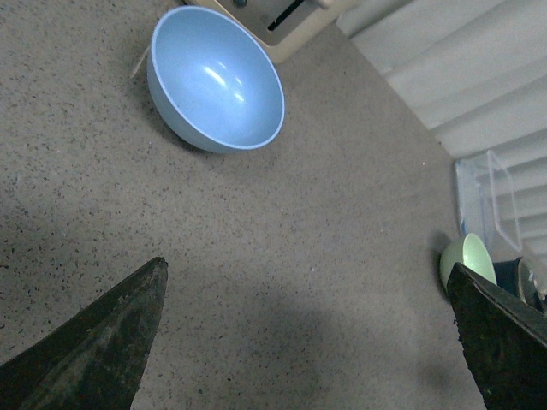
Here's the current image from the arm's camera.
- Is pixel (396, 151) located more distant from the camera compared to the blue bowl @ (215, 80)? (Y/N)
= Y
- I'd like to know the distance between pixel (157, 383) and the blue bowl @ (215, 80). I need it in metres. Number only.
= 0.281
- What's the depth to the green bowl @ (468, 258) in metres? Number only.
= 0.577
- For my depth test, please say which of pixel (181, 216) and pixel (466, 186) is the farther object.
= pixel (466, 186)
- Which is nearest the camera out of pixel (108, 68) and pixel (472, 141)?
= pixel (108, 68)
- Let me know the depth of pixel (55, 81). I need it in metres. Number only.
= 0.254
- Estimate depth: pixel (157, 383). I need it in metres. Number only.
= 0.243
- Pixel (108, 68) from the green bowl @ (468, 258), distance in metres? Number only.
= 0.590
